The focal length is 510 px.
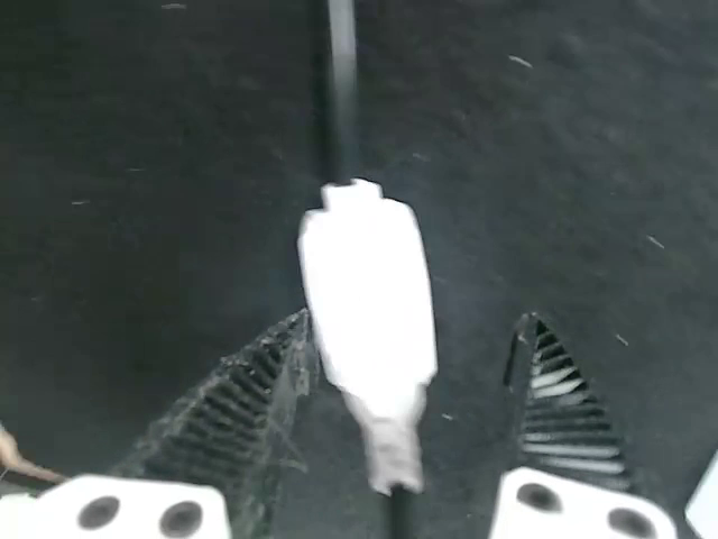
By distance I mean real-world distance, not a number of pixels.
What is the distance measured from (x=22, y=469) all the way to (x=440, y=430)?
0.491 feet

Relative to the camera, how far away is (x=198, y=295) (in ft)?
0.504

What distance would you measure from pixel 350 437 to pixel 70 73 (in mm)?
137

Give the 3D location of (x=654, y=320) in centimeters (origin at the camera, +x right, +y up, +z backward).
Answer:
(9.3, -1.8, -15.8)

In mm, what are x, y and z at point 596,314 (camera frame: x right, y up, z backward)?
(75, -16, -157)

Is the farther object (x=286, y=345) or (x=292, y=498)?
(x=292, y=498)

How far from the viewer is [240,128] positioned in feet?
0.436

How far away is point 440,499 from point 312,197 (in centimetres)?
12.5

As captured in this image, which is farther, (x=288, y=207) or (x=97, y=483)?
(x=288, y=207)

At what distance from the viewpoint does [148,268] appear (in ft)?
0.491

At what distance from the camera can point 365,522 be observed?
195 mm

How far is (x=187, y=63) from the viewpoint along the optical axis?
12.6 centimetres

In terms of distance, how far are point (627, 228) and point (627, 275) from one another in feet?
0.050

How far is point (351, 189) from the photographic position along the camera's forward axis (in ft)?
0.446

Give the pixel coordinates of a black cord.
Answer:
[339, 79]

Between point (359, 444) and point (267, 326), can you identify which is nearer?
point (267, 326)

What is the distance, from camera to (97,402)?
0.170 meters

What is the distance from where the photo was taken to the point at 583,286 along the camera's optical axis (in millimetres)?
153

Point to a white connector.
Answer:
(369, 292)
